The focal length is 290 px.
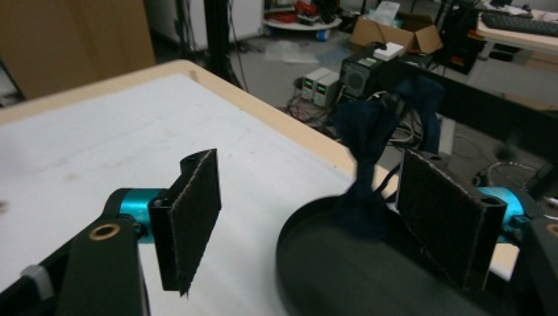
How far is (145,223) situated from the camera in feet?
0.239

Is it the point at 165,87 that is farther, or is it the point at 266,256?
the point at 165,87

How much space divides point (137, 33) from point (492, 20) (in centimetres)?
176.5

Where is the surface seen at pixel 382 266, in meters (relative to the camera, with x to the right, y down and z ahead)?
(0.106, 0.111, 0.291)

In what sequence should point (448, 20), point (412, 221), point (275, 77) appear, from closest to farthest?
point (412, 221) → point (275, 77) → point (448, 20)

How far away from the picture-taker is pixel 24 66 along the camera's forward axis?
1.392 m

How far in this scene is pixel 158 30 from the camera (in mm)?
2226

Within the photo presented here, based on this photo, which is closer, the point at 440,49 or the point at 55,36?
the point at 55,36

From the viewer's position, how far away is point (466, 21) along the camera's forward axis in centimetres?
221.5

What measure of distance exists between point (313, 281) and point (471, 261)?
227mm

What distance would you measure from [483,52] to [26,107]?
5.732 ft

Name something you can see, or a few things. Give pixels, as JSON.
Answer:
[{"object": "cloth", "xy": [365, 152]}]

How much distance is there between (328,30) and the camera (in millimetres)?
2837

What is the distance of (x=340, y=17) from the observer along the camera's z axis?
3028mm

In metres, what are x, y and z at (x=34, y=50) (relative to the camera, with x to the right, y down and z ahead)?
(-1.188, -0.520, 1.384)

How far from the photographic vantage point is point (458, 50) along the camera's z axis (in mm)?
2332

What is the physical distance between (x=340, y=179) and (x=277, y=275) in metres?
0.173

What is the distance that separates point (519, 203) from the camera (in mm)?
75
